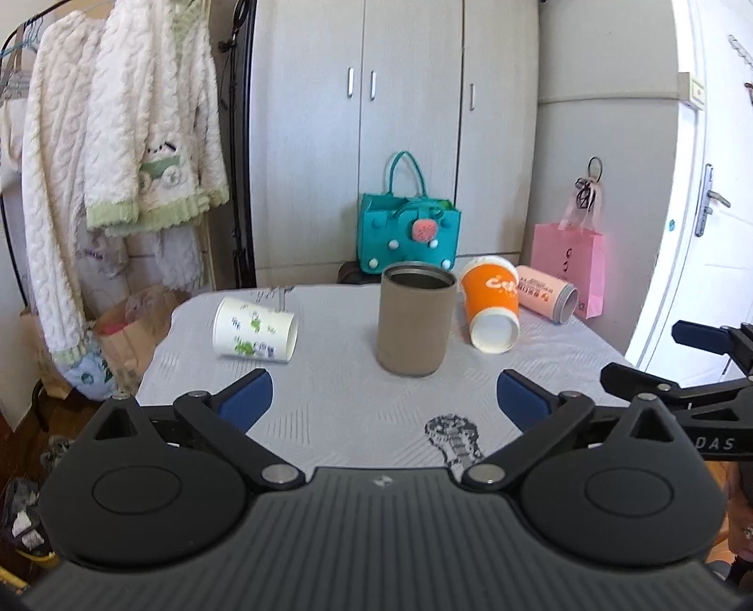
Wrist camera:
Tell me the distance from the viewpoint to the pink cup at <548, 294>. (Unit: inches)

18.4 in.

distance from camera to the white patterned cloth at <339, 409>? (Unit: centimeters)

30.5 cm.

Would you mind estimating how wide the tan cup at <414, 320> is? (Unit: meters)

0.072 m.

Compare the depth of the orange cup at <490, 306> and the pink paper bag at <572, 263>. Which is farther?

The pink paper bag.

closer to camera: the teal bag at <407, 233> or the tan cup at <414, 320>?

The tan cup.

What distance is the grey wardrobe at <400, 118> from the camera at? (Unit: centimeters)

101.8 cm.

